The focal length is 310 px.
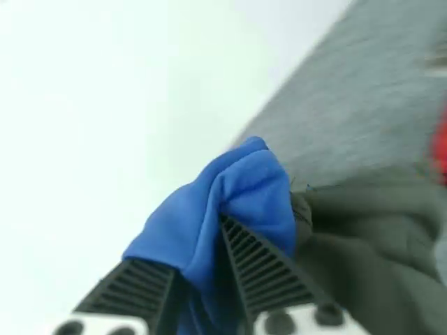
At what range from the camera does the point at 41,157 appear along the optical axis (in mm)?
355

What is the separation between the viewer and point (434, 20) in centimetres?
50.0

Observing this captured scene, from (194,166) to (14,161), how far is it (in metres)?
0.240

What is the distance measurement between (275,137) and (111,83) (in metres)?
0.261

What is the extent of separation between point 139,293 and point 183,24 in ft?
1.239

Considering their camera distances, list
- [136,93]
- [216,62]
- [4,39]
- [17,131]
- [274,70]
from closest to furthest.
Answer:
[4,39] < [17,131] < [136,93] < [216,62] < [274,70]

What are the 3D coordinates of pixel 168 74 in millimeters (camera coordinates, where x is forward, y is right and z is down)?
(410, -71, -122)

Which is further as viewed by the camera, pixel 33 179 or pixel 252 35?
pixel 252 35

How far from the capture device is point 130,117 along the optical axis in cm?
40.2

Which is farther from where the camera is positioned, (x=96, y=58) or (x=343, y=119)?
(x=343, y=119)

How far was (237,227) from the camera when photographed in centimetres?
12.0

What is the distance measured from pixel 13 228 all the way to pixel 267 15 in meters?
0.441

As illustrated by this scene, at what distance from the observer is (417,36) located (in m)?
0.497

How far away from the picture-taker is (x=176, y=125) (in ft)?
1.469

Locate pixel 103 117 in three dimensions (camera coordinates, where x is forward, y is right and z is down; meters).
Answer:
(0.380, -0.144, -0.061)

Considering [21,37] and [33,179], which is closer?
[21,37]

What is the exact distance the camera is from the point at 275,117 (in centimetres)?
53.6

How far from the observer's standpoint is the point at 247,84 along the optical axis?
49.7 centimetres

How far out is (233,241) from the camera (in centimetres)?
11.1

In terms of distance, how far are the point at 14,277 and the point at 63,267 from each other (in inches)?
2.23

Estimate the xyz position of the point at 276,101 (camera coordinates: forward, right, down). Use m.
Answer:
(0.552, 0.094, -0.118)

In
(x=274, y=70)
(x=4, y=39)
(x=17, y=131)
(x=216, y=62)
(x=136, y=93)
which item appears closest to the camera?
(x=4, y=39)

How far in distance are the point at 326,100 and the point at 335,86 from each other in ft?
0.107
